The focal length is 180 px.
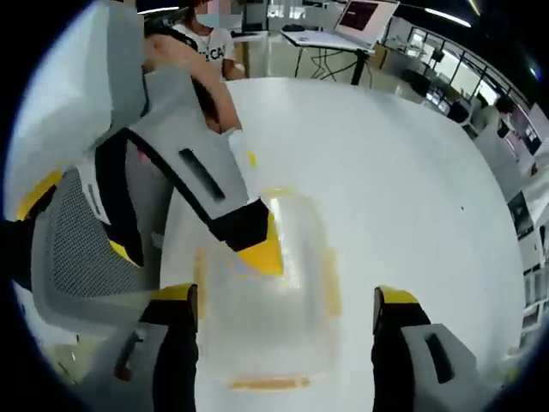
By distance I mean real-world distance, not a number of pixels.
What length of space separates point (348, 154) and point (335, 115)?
0.439 ft

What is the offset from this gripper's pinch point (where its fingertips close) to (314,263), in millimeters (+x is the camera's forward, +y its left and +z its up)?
(85, -29, -11)

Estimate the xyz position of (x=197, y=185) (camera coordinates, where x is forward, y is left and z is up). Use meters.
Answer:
(0.066, 0.033, 0.009)

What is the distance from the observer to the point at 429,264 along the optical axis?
0.211m

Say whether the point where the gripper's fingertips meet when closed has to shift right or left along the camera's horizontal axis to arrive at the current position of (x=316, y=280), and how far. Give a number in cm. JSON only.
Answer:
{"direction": "right", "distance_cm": 3.0}

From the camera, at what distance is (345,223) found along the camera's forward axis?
0.788 feet

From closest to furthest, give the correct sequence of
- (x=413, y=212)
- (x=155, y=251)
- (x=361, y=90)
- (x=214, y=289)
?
(x=214, y=289) → (x=155, y=251) → (x=413, y=212) → (x=361, y=90)

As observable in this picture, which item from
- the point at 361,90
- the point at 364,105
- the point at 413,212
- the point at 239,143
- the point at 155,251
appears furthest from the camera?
the point at 361,90

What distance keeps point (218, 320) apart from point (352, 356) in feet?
0.554

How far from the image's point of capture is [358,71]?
0.579m

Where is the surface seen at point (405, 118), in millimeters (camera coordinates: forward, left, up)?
(425, -391, 288)

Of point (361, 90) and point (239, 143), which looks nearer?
point (239, 143)

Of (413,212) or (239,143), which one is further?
(413,212)

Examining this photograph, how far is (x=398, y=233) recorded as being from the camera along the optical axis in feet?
0.774

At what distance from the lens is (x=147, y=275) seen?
7.64 inches

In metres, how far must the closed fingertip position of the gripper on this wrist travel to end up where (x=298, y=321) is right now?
0.089

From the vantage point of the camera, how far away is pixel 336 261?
215 millimetres

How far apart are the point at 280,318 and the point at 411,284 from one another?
0.191 meters

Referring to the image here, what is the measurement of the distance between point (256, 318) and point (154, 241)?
18.5cm

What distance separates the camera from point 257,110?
363 millimetres

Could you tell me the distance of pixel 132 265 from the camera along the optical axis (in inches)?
6.99

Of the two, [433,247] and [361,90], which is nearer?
[433,247]

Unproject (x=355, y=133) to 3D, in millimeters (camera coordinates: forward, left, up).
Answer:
(342, -158, 161)

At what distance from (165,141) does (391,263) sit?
0.892 feet

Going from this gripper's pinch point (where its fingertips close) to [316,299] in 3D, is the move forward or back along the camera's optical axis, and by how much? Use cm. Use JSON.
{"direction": "forward", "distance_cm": 6.4}

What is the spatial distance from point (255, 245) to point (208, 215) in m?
0.027

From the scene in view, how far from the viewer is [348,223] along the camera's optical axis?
240mm
